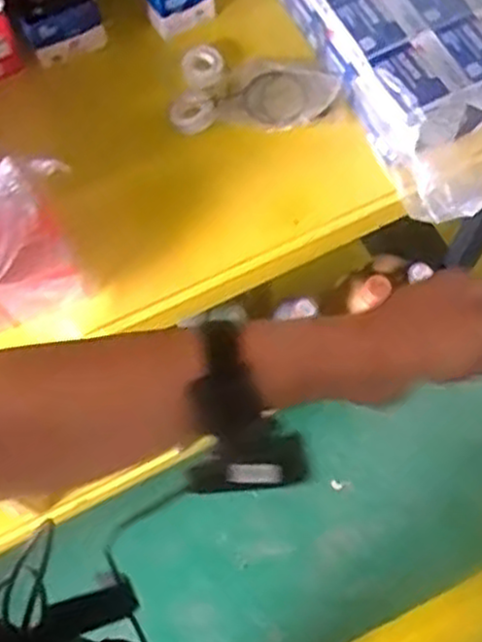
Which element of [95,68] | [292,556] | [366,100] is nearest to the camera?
[366,100]

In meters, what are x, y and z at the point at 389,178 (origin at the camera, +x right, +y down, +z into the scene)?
(0.158, -0.151, 0.824)

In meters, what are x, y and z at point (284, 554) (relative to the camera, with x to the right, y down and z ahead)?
(0.078, 0.422, 1.360)

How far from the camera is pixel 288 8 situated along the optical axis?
91.9 centimetres

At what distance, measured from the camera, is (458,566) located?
148.6 centimetres

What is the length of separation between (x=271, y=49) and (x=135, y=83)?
182 millimetres

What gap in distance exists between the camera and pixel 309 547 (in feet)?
4.557

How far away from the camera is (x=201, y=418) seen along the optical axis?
1.369ft

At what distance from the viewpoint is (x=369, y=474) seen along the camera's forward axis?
1531mm

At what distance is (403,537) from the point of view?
1514mm

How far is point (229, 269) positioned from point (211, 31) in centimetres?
29.9

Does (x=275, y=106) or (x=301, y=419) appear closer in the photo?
(x=275, y=106)

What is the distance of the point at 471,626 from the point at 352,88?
98.6cm

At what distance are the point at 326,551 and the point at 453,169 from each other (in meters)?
0.822

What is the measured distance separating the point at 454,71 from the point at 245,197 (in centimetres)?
25.0

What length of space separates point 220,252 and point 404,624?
0.870m

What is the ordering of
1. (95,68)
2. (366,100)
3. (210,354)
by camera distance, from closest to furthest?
(210,354)
(366,100)
(95,68)

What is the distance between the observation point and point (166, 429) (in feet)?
1.391

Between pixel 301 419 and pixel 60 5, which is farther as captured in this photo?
pixel 301 419

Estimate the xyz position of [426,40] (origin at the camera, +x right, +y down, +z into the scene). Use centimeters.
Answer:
(19.2, -28.9, 80.7)

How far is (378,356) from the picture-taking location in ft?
1.346

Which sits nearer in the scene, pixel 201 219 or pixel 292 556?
pixel 201 219

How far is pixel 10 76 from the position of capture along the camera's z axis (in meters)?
0.914
